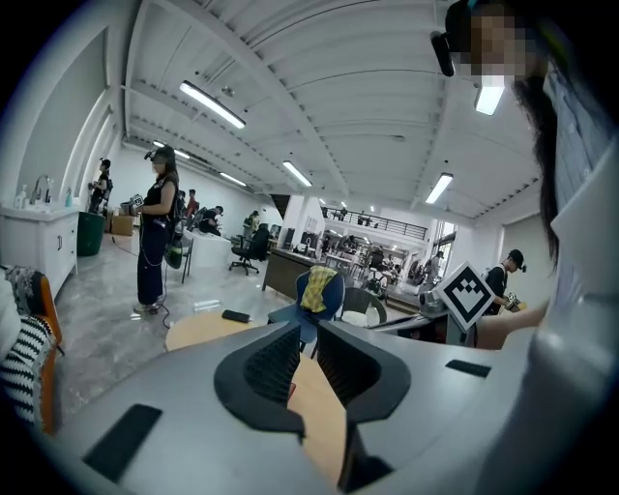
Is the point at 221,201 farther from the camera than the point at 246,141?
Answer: Yes.
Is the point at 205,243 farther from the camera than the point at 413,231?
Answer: No.
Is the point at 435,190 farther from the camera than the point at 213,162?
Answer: No.
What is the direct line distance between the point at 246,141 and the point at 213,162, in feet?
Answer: 7.1 ft.
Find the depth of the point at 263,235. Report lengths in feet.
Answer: 10.0 ft.
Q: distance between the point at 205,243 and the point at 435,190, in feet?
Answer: 14.5 ft.
